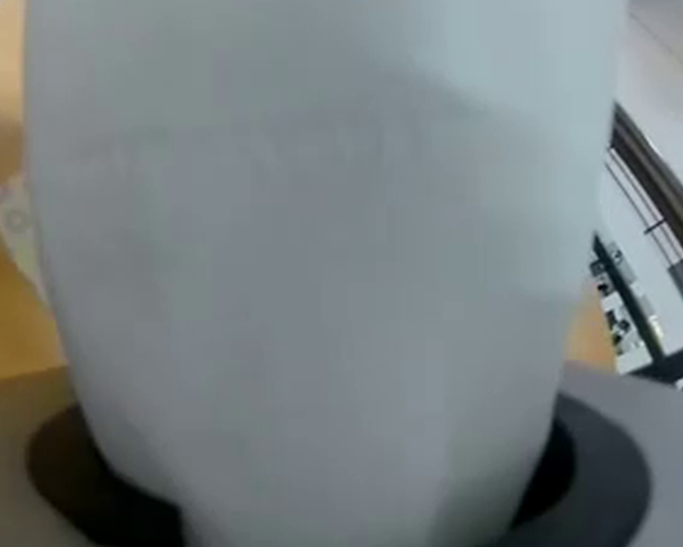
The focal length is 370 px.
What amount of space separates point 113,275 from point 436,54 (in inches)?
2.32

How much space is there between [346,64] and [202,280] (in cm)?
3.7

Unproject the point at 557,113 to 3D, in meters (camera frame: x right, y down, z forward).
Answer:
(0.034, -0.023, 0.048)

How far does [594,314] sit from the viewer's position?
606 mm

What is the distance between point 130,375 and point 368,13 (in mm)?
69

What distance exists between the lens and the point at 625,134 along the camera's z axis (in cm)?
63.2

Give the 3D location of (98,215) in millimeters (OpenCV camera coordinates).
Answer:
(-38, -7, 50)

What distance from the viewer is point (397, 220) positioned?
49 millimetres

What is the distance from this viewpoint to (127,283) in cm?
5.3

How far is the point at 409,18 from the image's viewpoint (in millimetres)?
40

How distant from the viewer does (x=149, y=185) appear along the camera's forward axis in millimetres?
47

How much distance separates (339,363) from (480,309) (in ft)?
0.075

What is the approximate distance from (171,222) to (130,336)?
0.022 m

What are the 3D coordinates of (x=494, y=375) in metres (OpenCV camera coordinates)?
(0.026, 0.018, 0.063)

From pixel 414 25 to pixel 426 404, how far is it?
0.058 meters

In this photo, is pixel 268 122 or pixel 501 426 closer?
pixel 268 122

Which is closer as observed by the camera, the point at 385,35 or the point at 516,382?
the point at 385,35

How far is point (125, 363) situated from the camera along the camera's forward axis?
5.9cm

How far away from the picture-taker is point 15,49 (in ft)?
0.674

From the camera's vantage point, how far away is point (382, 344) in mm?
56

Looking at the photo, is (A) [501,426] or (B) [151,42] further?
(A) [501,426]
